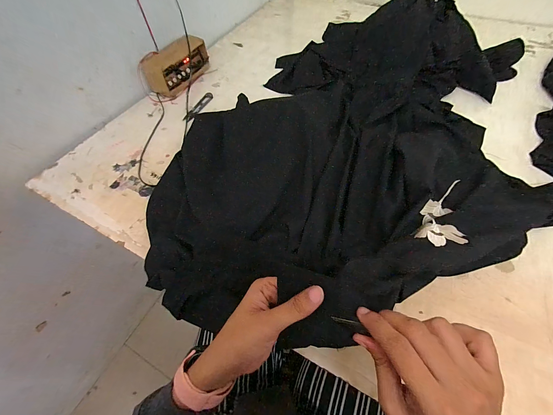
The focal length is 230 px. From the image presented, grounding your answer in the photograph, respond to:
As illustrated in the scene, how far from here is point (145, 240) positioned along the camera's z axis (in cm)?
43.4

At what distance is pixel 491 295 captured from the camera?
0.36 metres

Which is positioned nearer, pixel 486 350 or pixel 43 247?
pixel 486 350

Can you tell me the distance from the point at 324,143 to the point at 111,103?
1.790 feet

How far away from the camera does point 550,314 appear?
34.0cm

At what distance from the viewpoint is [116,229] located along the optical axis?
0.44 metres

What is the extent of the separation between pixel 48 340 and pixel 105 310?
16.6cm

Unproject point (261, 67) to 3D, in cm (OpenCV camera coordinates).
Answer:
(-4.7, -42.7, 71.3)

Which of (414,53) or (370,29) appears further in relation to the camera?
(370,29)

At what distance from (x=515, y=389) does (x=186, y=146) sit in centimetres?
63.4

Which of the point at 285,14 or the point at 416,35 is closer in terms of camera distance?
the point at 416,35

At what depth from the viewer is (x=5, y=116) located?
43.8 centimetres

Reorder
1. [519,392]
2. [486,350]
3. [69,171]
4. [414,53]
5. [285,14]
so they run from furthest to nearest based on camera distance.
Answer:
[285,14], [414,53], [69,171], [519,392], [486,350]

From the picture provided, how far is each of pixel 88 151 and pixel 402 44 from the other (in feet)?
2.60

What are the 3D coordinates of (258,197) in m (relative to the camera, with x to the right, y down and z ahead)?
(-0.030, -0.018, 0.407)

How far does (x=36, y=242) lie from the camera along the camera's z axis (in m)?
0.59

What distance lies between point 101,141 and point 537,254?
2.899ft

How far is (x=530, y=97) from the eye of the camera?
58.1 cm

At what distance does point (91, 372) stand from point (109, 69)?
1.06 meters

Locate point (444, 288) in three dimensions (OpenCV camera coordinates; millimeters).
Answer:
(262, 126, 366)

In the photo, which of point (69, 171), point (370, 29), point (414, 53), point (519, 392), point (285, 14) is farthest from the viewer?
point (285, 14)

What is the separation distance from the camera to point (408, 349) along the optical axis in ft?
0.57

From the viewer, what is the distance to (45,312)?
64.3 cm
